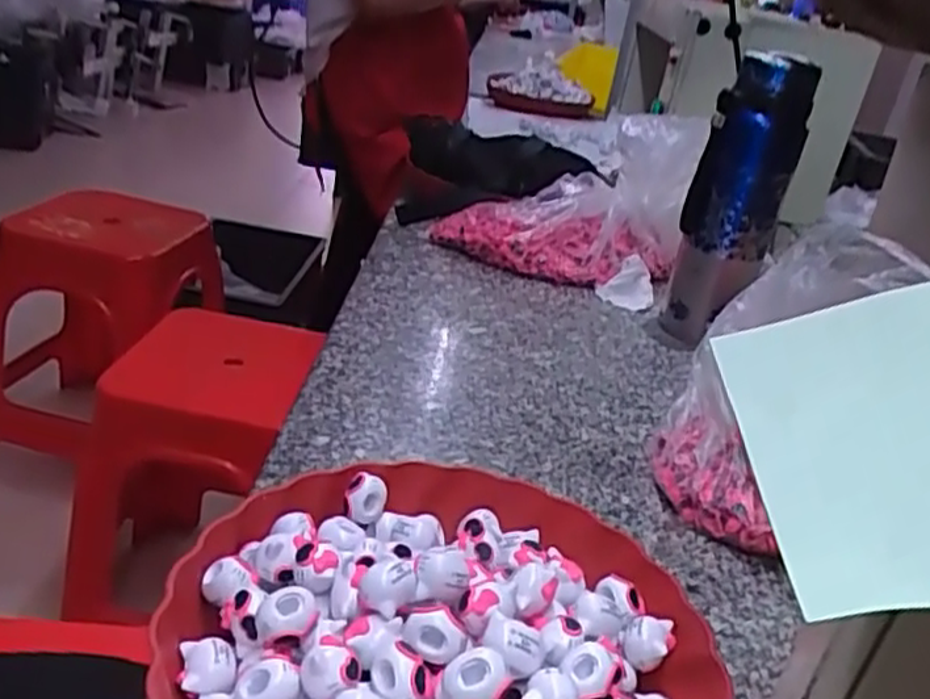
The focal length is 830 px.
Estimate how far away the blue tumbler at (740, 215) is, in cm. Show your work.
Opposite edges: (783, 53), (690, 344)
Actual span ≈ 29.0 cm
Span in the image = sqrt((783 - 690)^2 + (344 - 53)^2) = 305 px
Depth = focal length * actual span / span in the image = 830 * 29.0 / 305 = 78.9 cm
